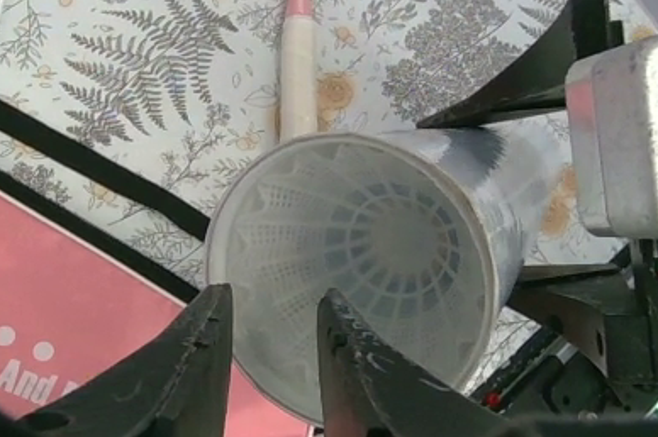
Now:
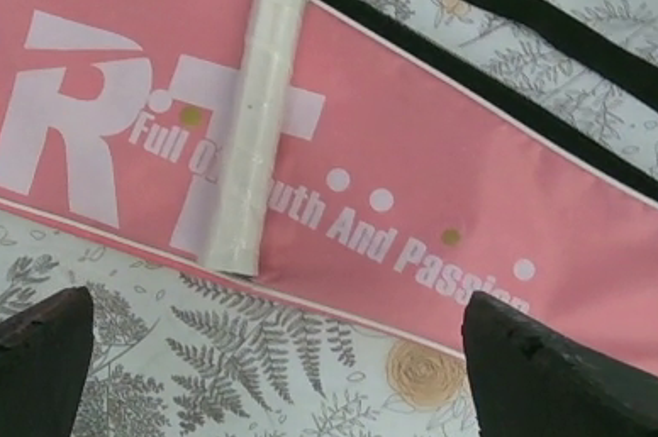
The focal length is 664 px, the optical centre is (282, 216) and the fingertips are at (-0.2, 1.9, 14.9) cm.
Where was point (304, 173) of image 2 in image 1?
out of view
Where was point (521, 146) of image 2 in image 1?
[157, 302]
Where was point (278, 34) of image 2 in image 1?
out of view
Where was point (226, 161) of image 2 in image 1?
out of view
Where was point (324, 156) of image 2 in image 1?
out of view
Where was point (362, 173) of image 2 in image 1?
[26, 329]
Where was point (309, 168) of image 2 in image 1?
out of view
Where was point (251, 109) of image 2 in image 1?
out of view
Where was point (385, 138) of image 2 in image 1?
[47, 298]
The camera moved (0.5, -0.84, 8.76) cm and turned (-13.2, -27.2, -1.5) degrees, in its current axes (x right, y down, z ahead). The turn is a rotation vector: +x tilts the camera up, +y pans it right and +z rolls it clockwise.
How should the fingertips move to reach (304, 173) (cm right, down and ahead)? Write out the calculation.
In image 1: out of view, so can't triangulate
Depth ≈ 34.3 cm
Right of the camera = (x − centre x) × depth / focal length = (304 − 282) × 34.3 / 664 = 1.1 cm
Down from the camera = (y − centre y) × depth / focal length = (173 − 216) × 34.3 / 664 = -2.2 cm
Offset = (right, down, depth) − fingertips = (1.1, -2.2, 34.3) − (-0.2, 1.9, 14.9) = (1.3, -4.1, 19.4) cm
Between the fingers? no
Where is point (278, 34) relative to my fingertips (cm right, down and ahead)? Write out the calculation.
In image 1: out of view, so can't triangulate
Depth ≈ 32.6 cm
Right of the camera = (x − centre x) × depth / focal length = (278 − 282) × 32.6 / 664 = -0.2 cm
Down from the camera = (y − centre y) × depth / focal length = (34 − 216) × 32.6 / 664 = -8.9 cm
Offset = (right, down, depth) − fingertips = (-0.2, -8.9, 32.6) − (-0.2, 1.9, 14.9) = (0.0, -10.8, 17.7) cm
Between the fingers? no
